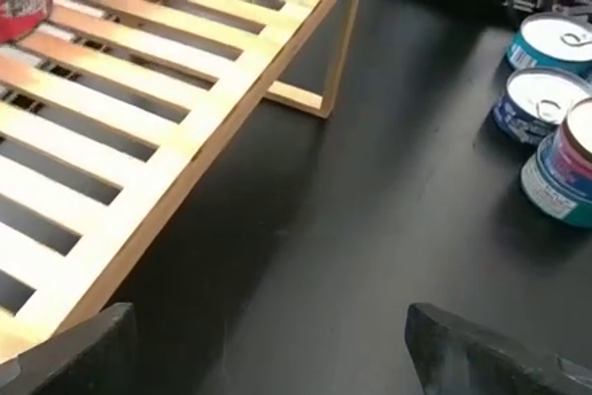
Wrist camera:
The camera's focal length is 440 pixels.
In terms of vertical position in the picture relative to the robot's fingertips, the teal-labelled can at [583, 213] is further up.
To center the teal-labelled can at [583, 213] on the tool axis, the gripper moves 10.9 in to the right and 1.6 in down.
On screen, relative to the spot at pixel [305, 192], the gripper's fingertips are lower.
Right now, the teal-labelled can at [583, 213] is 14.6 in from the gripper tips.
